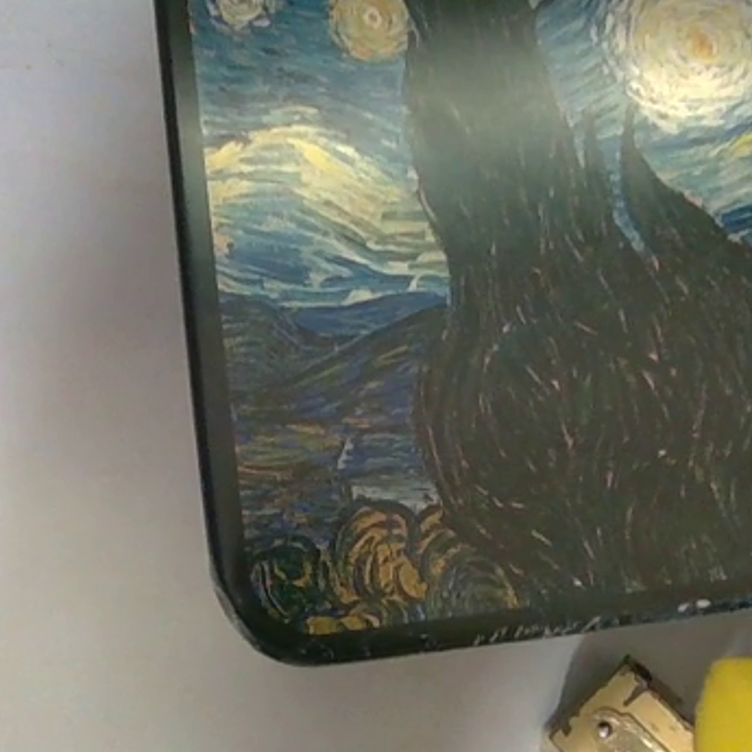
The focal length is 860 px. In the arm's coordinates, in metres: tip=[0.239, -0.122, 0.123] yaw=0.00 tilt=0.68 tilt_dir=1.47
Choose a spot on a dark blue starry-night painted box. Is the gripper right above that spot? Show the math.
Dark blue starry-night painted box: pixel (591, 177)
Where the gripper would land: (294, 666)
Error right in the image ≈ 0.053 m
Error up in the image ≈ 0.083 m
Image right, in the arm's axes = (cos(yaw), sin(yaw)) = (cos(0.00), sin(0.00)) = (1.000, 0.000)
Image up, in the arm's axes = (-sin(yaw), cos(yaw)) = (0.000, 1.000)
Move = error right × image right + error up × image up = 0.053 × (1.000, 0.000) + 0.083 × (0.000, 1.000) = (0.053, 0.083) m
Goal = tip + move = (0.239, -0.122) + (0.053, 0.083) = (0.292, -0.039) m
Distance to move = √(0.053² + 0.083²) = 0.098 m
Lined up (within 0.02 m)? 0.098 ≥ 0.02, so no
